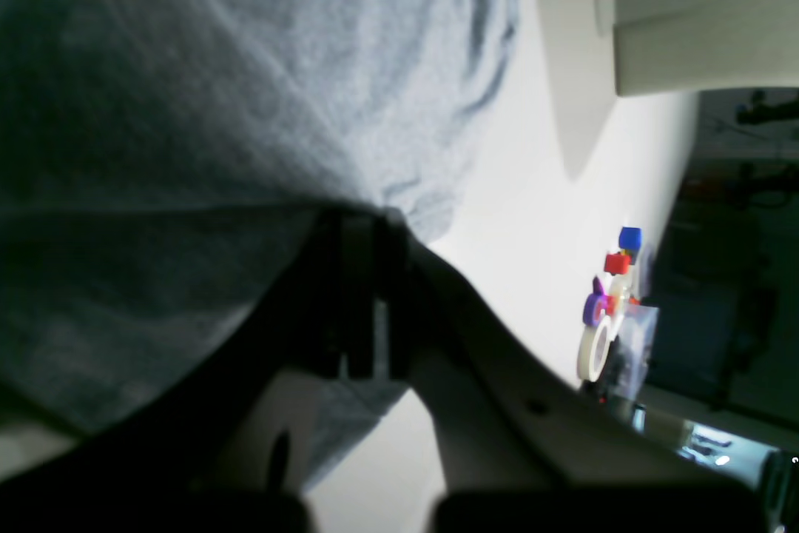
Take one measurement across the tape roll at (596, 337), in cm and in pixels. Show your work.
True size ≈ 10.3 cm
Edge pixels: (587, 380), (600, 320)
Size in pixels = √((600 − 587)² + (380 − 320)²) = 61 px
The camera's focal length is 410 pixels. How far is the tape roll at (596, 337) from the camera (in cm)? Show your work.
Depth = focal length × true size ÷ size in pixels = 410 × 10.3 ÷ 61 = 69.2 cm
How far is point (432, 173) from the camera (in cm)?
24.5
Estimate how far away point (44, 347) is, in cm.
11.2
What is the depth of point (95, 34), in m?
0.105
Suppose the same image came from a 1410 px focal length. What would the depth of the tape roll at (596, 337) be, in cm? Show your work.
Depth = focal length × true size ÷ size in pixels = 1410 × 10.3 ÷ 61 = 238.1 cm
